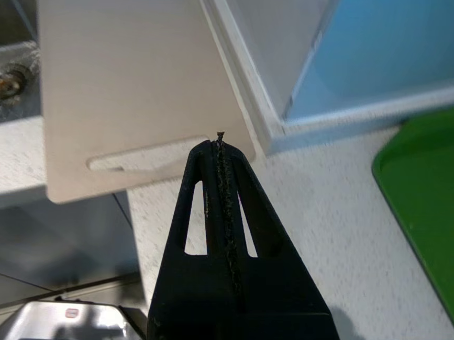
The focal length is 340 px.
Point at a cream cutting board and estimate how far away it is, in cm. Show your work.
Location: (136, 89)
Edge pixels: (42, 98), (221, 60)
Span in pixels = √((221 − 42)² + (98 − 60)²) = 183 px
Actual span ≈ 24.5 cm
Distance = focal length × actual span / span in pixels = 340 × 24.5 / 183 = 45.5 cm
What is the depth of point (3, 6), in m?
0.70
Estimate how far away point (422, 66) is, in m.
0.32
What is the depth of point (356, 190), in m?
0.37
